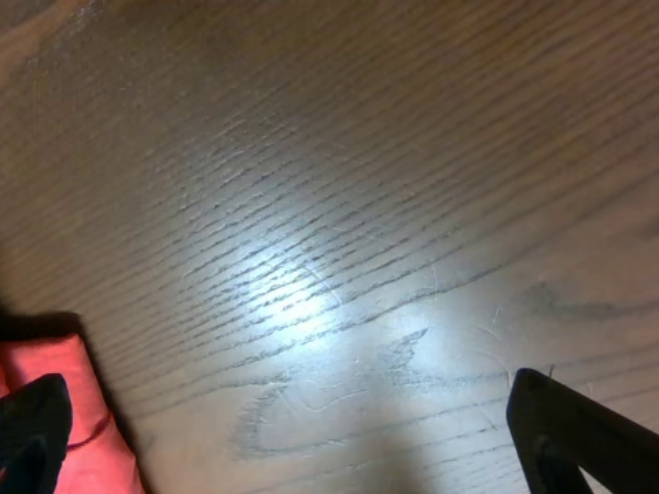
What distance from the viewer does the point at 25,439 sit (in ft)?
0.252

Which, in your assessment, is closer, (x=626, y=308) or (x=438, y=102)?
(x=438, y=102)

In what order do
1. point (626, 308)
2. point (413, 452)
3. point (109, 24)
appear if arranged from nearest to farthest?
point (109, 24), point (626, 308), point (413, 452)

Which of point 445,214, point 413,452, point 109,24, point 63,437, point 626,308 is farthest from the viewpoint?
point 413,452

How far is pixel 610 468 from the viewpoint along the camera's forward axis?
69mm

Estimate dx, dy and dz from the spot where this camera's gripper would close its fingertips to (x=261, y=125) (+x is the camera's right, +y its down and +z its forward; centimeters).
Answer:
(-1.7, -8.2, 7.7)

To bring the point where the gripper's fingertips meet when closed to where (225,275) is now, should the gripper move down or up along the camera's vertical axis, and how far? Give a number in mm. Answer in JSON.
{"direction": "up", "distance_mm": 22}

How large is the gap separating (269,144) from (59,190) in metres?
0.093

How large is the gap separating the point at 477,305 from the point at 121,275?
16.4 centimetres

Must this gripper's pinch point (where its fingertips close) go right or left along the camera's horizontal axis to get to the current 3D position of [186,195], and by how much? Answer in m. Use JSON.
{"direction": "left", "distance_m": 0.051}

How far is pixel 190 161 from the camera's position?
17.6cm

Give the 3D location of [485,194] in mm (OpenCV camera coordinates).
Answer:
(63, -22, 188)

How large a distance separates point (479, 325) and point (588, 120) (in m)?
0.097

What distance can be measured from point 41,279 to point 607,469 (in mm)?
218

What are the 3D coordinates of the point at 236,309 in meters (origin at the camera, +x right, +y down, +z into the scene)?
(-0.044, 0.029, 0.207)

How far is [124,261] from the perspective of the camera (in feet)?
0.638

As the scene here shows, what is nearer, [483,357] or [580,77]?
[580,77]

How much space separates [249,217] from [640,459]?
0.150 meters

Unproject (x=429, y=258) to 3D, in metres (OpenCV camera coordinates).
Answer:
(0.043, 0.005, 0.200)

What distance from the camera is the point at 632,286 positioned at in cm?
20.9

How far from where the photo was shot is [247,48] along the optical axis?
16.0 cm

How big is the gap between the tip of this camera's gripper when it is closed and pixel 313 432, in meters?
0.163

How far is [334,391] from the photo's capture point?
9.08 inches

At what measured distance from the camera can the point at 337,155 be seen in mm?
178

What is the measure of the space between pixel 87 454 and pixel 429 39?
251 mm

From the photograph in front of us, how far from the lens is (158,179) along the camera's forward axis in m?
0.179

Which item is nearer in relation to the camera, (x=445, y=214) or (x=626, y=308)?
(x=445, y=214)
